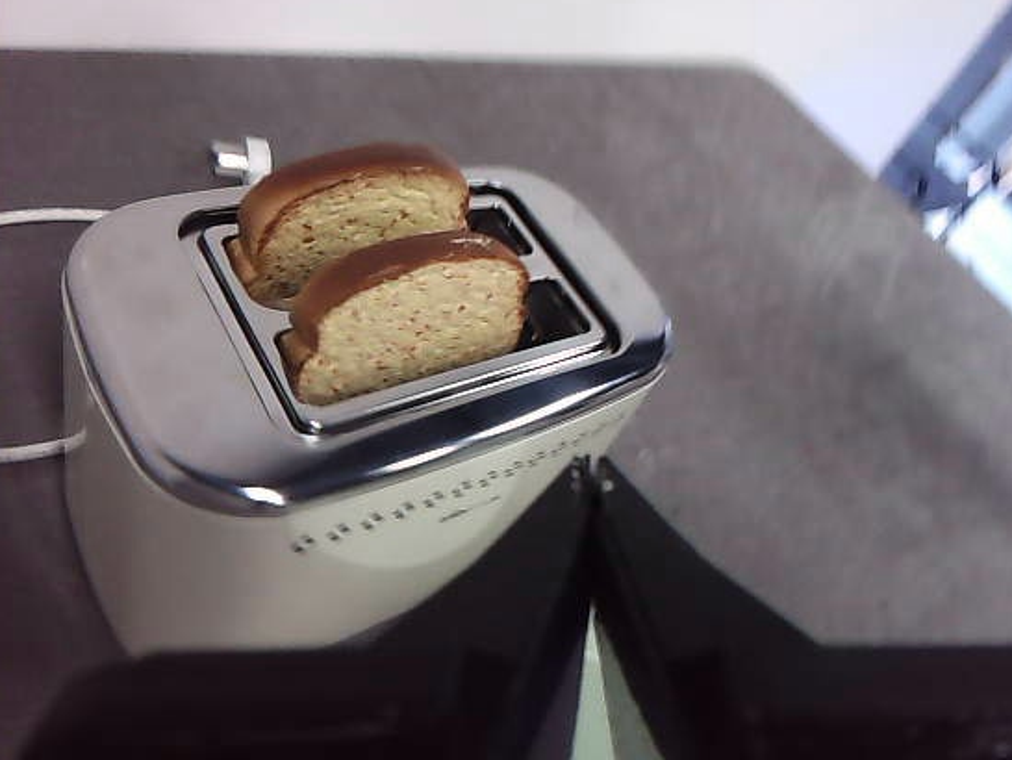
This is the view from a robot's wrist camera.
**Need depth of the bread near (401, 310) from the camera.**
12.9 in, roughly.

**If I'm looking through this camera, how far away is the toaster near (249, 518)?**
Roughly 11.4 in from the viewpoint.

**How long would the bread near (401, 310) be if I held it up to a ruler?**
4.0 in end to end.

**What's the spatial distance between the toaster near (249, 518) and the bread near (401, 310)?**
Estimated: 3.6 in.

